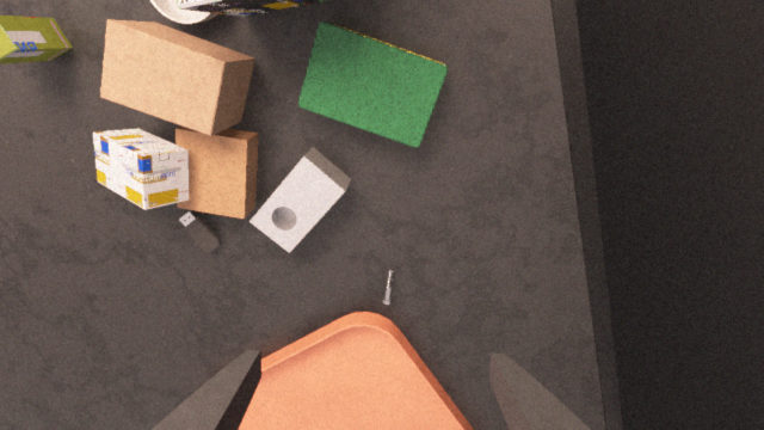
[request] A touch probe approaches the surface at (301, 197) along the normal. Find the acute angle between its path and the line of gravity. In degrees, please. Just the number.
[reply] 0
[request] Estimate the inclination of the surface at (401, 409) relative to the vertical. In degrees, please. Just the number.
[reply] 90
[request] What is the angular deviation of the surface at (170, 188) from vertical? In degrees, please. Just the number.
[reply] 31
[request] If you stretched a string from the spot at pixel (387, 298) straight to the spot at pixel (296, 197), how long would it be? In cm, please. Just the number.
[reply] 14
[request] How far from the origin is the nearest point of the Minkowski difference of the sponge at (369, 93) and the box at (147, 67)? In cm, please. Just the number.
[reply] 5
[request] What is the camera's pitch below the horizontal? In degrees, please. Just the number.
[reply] 68
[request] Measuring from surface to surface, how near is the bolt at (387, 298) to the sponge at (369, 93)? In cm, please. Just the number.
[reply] 13
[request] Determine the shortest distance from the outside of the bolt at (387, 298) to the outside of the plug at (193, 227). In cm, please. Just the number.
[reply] 16
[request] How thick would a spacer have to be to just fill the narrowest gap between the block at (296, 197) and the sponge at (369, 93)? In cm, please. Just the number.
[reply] 4
